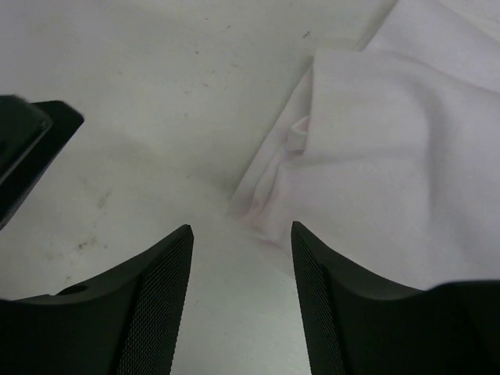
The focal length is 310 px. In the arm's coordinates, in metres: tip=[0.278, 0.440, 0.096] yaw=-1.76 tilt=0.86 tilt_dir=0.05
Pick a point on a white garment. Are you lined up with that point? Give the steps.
White garment: at (379, 155)
Spot straight below the gripper: (273, 212)
Gap right in the image ~ 0.070 m
Gap up in the image ~ 0.037 m
Image right, in the arm's axes = (cos(yaw), sin(yaw)) = (cos(-1.76), sin(-1.76)) = (-0.188, -0.982)
Image up, in the arm's axes = (-sin(yaw), cos(yaw)) = (0.982, -0.188)
Move = gap right * image right + gap up * image up = 0.070 * (-0.188, -0.982) + 0.037 * (0.982, -0.188) = (0.023, -0.076) m
New position = tip + move = (0.278, 0.440) + (0.023, -0.076) = (0.301, 0.364) m
Distance to move = sqrt(0.023**2 + (-0.076)**2) = 0.079 m
Lined up (within 0.02 m)? 0.079 >= 0.02, so no
